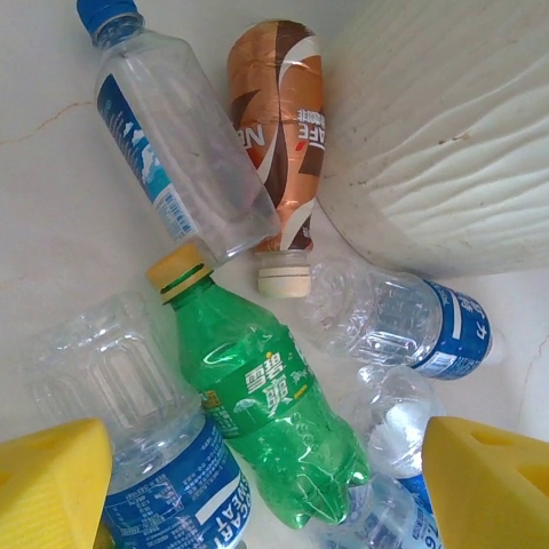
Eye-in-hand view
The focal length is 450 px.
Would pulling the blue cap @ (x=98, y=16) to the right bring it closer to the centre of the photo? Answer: Yes
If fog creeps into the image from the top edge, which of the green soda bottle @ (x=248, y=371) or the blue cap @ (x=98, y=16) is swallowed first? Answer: The blue cap
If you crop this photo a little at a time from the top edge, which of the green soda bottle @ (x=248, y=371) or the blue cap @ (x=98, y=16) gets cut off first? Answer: The blue cap
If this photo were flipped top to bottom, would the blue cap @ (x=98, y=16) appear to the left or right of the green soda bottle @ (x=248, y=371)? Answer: Left
